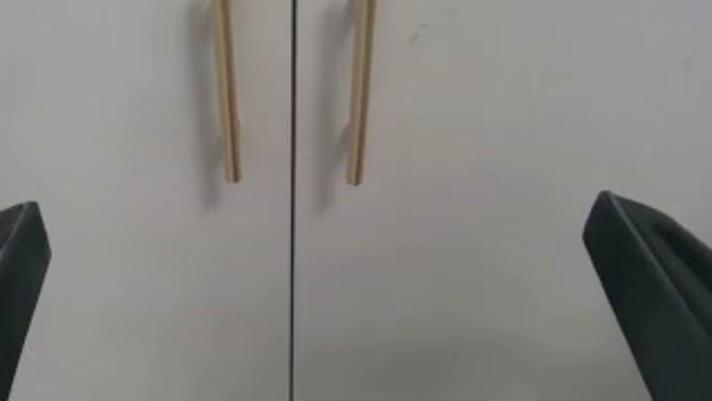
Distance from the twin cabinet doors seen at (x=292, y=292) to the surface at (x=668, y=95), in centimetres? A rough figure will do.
27 cm
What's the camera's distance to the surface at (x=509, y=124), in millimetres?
460 mm
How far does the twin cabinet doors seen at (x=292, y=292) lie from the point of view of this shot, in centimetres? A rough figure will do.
54 cm
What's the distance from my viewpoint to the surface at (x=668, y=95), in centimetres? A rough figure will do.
46 cm
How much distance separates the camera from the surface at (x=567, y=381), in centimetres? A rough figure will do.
64 cm
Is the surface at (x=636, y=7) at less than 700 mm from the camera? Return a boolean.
true
